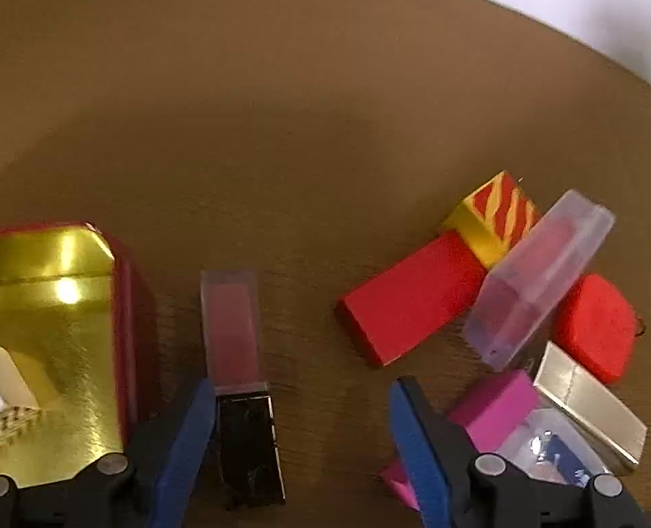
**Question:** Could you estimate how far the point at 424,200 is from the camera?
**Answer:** About 20 centimetres from the camera.

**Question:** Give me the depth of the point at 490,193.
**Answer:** Estimated at 16 centimetres.

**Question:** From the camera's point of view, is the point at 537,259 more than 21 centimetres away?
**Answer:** no

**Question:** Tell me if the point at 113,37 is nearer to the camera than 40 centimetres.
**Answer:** yes

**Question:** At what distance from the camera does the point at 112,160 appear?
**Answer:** Its depth is about 18 centimetres.

